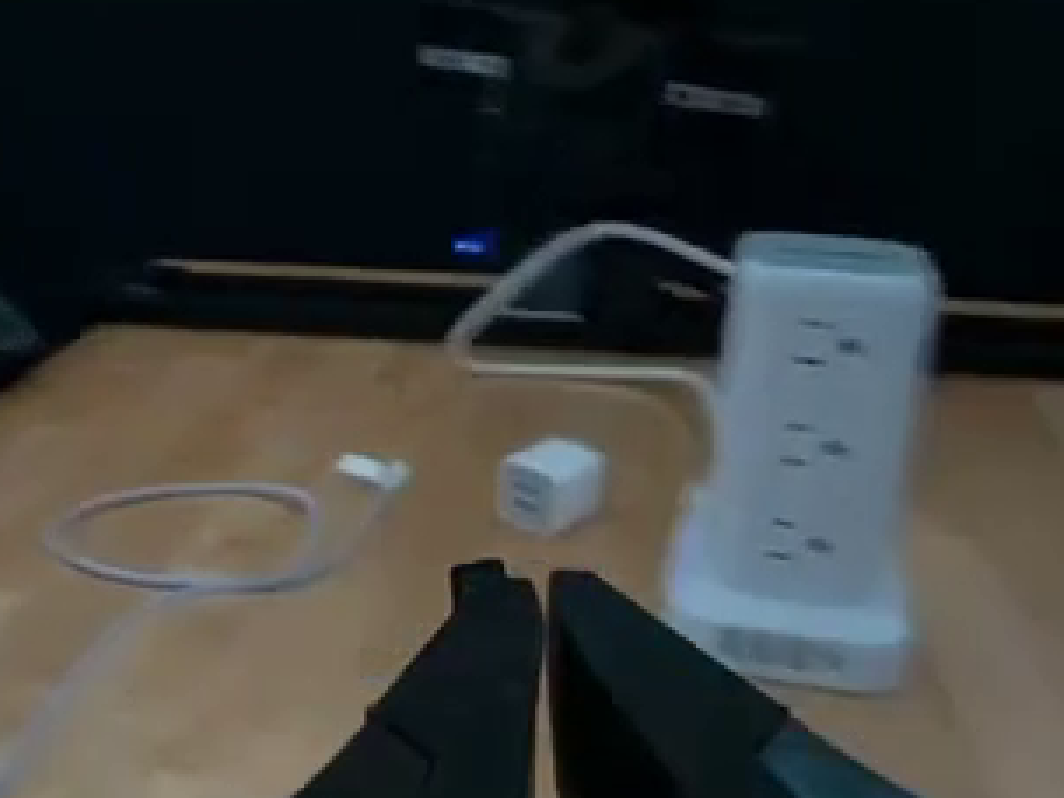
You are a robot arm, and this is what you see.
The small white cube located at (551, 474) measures 4.8 cm across.
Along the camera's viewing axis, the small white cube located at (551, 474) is 51.6 cm out.
